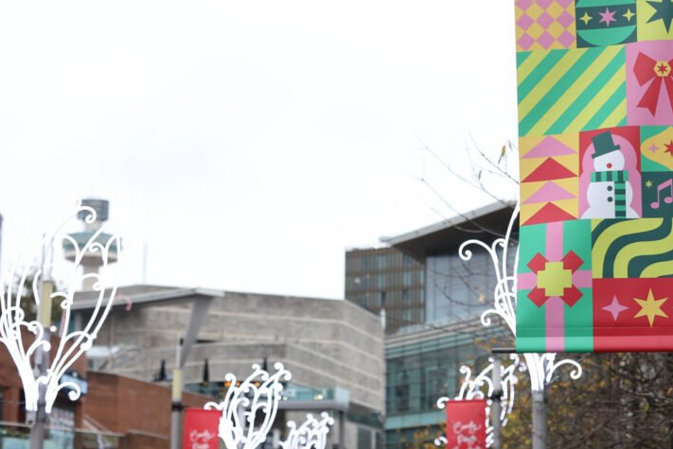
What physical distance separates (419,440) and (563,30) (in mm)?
44336

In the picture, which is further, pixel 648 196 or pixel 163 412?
pixel 163 412

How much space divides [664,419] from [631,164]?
44.1 feet

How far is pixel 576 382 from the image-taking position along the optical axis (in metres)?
29.5

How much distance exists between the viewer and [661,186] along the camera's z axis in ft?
23.4

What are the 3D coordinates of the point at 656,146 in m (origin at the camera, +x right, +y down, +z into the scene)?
(1.69, -0.41, 7.11)

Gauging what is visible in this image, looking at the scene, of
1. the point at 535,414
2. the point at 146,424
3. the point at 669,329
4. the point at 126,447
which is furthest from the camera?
the point at 146,424

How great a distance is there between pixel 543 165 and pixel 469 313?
60.0 m

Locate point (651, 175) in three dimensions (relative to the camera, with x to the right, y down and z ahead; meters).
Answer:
(1.66, -0.26, 7.11)

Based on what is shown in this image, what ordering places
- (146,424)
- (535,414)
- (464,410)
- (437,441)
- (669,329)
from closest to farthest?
(669,329) < (535,414) < (464,410) < (437,441) < (146,424)

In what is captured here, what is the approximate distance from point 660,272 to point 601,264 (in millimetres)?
331

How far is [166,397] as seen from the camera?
69055 millimetres

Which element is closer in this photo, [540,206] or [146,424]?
[540,206]

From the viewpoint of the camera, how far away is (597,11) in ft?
24.3

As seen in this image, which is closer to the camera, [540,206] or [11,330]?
[540,206]

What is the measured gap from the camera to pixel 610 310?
7.09 meters

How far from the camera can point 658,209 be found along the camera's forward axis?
7036 millimetres

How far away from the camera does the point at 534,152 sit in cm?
739

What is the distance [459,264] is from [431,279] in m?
3.66

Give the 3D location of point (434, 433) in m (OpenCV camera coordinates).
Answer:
(5.11, 10.85, 70.51)

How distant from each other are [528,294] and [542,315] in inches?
5.6

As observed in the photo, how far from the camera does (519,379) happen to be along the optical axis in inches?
1622

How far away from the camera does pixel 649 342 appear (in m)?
7.00
